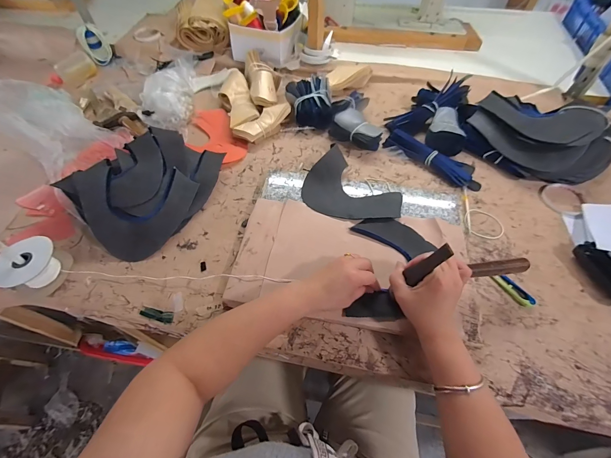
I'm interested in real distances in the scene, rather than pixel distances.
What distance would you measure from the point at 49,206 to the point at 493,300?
84.7 cm

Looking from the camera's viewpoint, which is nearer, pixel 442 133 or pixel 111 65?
pixel 442 133

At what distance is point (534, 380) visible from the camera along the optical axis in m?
0.41

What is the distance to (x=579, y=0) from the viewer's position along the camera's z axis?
995 millimetres

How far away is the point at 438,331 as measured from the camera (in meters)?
0.38

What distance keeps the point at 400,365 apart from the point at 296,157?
46.9 cm

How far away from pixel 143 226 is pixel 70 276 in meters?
0.14

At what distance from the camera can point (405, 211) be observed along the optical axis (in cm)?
55.9

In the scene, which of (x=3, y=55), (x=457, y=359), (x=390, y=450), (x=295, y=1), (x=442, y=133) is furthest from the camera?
(x=3, y=55)

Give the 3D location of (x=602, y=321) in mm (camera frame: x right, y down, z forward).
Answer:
(473, 148, 461)

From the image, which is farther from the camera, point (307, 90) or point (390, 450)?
point (307, 90)

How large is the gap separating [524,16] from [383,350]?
1.25 metres

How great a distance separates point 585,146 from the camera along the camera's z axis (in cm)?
55.8

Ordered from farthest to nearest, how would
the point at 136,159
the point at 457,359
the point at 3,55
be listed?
the point at 3,55
the point at 136,159
the point at 457,359

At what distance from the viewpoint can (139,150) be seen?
59.6 centimetres

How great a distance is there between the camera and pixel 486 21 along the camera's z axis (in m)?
1.00

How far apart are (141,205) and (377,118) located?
1.889 feet

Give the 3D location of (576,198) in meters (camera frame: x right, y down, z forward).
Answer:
(0.552, -0.062, 0.590)

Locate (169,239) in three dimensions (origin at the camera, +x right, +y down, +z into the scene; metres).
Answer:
(-0.252, 0.019, 0.535)

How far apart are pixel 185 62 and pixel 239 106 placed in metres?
0.27

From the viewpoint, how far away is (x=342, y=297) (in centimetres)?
41.8

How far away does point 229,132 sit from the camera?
0.70 metres

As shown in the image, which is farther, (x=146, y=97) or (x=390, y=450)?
(x=146, y=97)
